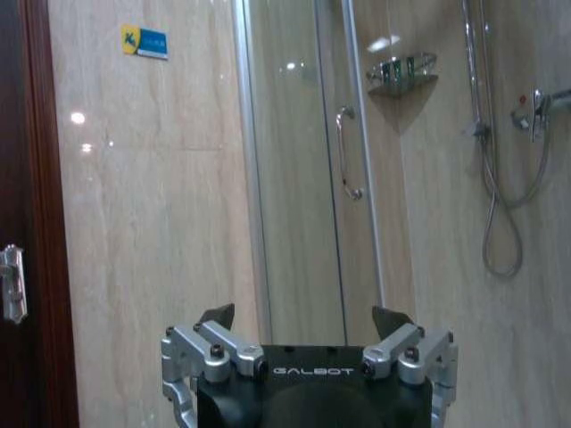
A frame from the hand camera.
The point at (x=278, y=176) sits 93.2 cm from the camera.
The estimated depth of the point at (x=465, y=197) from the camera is 120.1 cm.
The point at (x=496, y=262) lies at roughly 111.3 cm from the camera.
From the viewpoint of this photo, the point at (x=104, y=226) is 75.3 cm away.
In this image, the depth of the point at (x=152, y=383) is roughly 78.3 cm.
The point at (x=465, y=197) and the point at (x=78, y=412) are 139.4 cm apart.
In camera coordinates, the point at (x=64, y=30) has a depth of 74.2 cm.
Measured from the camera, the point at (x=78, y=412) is 68.6 cm away.
